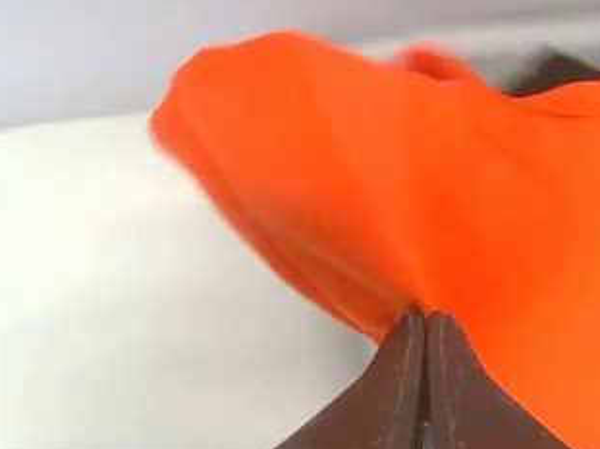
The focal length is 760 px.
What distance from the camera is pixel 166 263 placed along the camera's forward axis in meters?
0.540

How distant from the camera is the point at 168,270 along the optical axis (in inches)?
21.18

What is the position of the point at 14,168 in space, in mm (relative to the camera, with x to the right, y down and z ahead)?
(-195, -38, 562)

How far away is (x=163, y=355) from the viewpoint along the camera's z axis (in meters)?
0.517

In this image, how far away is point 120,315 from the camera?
52.7cm

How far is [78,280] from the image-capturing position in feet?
1.754

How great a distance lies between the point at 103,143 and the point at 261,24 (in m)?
0.161

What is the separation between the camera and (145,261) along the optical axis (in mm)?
540

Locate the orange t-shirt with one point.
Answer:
[521, 251]

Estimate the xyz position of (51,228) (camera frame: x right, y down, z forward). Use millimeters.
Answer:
(-167, 3, 547)

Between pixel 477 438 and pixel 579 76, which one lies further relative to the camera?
pixel 579 76

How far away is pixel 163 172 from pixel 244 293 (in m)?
0.108

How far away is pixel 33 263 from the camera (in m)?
0.538

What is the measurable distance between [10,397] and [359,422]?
46.5 centimetres

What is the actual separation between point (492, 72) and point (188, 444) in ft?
1.040

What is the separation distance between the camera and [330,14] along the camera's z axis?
47.6 cm

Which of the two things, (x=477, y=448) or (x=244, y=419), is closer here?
(x=477, y=448)
